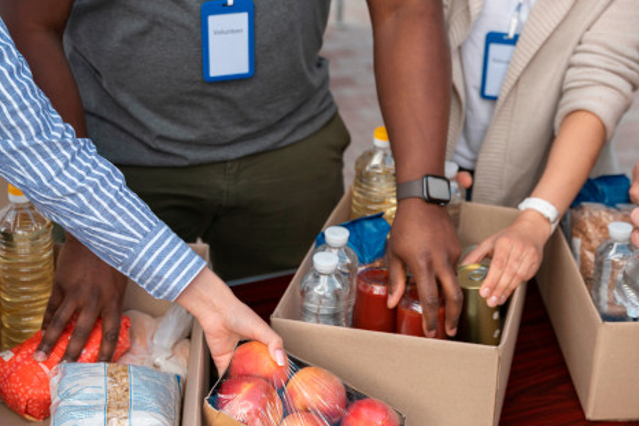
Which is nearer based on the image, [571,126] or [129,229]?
[129,229]

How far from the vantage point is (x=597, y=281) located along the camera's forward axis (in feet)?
5.02

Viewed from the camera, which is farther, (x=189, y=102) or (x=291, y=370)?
(x=189, y=102)

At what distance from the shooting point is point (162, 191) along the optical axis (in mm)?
1885

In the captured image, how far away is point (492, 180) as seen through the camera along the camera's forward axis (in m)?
1.99

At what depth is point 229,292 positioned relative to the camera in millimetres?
1384

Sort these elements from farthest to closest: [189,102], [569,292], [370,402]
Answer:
1. [189,102]
2. [569,292]
3. [370,402]

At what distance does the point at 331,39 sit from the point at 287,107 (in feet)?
14.7

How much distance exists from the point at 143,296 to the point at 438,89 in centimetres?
65

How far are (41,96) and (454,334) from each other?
693mm

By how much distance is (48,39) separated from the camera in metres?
1.62

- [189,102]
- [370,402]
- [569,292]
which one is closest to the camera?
[370,402]

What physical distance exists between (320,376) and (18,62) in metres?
0.58

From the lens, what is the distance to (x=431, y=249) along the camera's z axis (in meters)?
1.48

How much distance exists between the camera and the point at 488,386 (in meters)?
1.32

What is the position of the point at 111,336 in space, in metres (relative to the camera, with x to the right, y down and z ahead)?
(-0.31, 0.19, 1.46)

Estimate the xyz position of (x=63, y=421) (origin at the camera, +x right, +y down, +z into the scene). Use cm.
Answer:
(-32, 26, 122)

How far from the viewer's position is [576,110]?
1815 mm

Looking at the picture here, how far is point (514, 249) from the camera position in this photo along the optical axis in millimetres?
1518

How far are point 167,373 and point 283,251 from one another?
2.45 ft

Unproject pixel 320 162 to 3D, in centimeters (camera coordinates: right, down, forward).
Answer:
(0, -11, 201)

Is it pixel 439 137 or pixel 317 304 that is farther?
pixel 439 137

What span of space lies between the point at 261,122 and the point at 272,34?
19 centimetres
